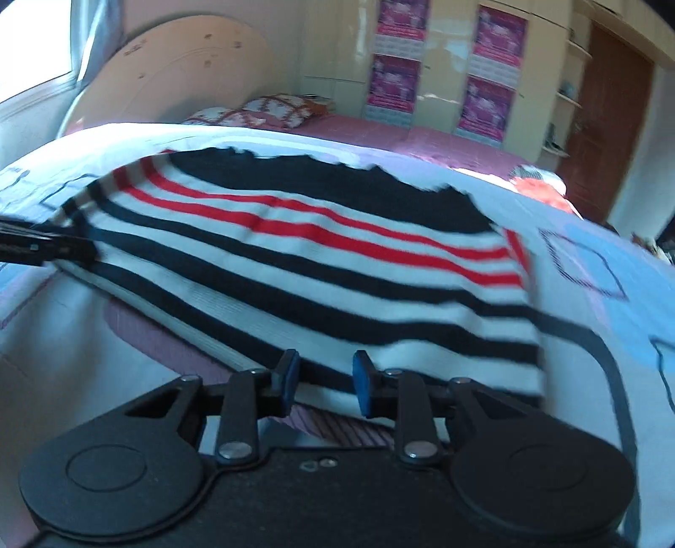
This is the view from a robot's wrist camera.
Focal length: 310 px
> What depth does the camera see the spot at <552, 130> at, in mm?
about 2064 mm
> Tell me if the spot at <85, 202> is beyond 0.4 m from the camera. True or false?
false
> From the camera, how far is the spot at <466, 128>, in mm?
about 2112 mm
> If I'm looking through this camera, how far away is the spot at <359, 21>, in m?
about 1.813 m
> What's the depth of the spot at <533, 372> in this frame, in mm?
about 150 mm
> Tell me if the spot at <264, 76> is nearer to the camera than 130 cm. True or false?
false
